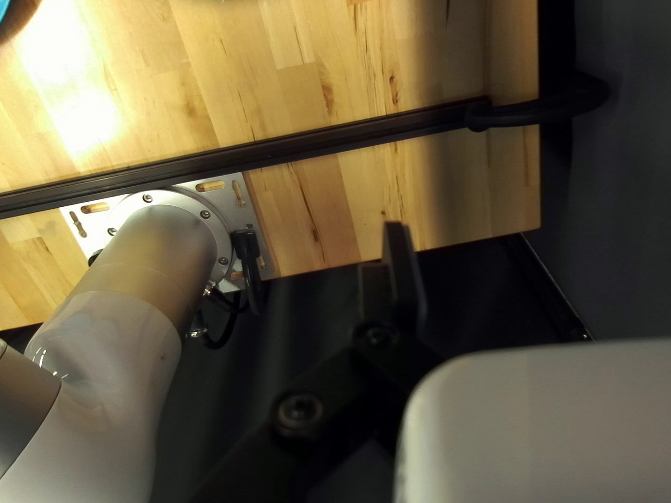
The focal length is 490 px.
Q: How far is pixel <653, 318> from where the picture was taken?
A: The camera is 49.6 cm from pixel <653, 318>.
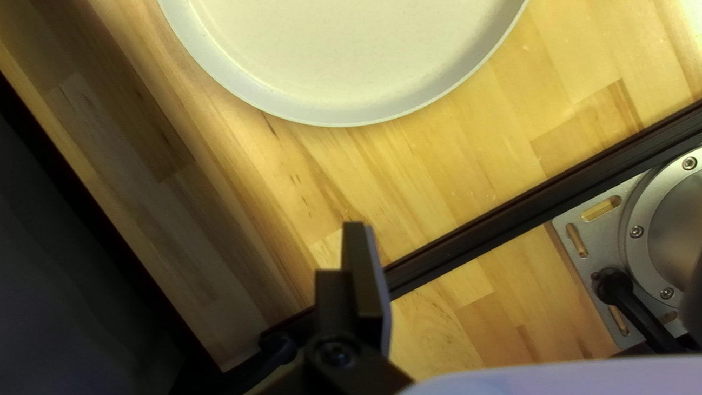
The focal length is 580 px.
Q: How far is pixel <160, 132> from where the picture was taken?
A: The camera is 41.2 cm from pixel <160, 132>.
